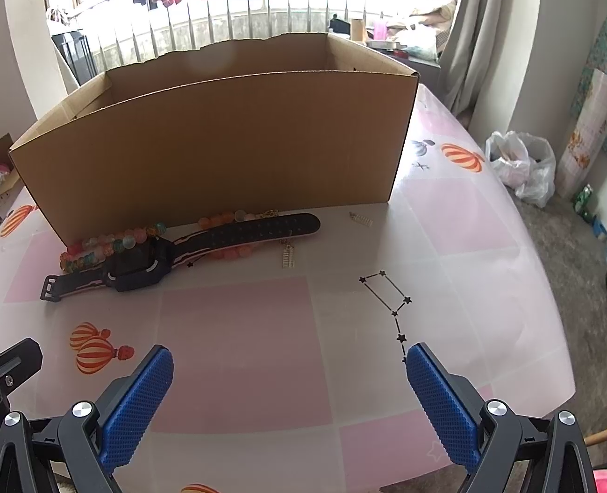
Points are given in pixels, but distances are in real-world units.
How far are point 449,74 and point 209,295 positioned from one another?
60.04 inches

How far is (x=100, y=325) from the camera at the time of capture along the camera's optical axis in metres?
0.15

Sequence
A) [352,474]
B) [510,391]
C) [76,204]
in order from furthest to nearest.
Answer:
[76,204], [510,391], [352,474]

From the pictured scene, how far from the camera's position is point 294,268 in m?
0.19

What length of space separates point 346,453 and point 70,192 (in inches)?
9.06

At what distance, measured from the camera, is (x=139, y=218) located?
18.1cm

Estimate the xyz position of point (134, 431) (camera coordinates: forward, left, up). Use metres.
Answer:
(0.061, 0.050, -0.054)

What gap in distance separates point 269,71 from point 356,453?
1.175 feet

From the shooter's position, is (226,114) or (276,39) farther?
(276,39)

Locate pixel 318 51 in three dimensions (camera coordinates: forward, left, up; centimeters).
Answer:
(28.2, -2.0, 23.0)

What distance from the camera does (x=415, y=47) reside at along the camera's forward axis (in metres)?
1.00

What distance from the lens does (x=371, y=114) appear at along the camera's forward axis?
156 millimetres

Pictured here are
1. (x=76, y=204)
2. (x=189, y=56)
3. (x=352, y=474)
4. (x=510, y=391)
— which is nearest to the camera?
(x=352, y=474)

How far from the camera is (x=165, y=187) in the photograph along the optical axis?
0.17 m

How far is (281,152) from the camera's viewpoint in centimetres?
16.9

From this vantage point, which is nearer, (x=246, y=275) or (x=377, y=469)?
(x=377, y=469)

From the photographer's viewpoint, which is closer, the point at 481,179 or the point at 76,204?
the point at 76,204

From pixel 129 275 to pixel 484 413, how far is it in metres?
0.19

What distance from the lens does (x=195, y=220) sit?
0.643ft

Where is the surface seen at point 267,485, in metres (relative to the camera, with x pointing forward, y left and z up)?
(0.100, 0.016, -0.112)

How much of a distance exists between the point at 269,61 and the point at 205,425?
344 mm

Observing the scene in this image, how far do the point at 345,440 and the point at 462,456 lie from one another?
0.08 meters

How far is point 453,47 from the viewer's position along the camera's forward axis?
1017 millimetres
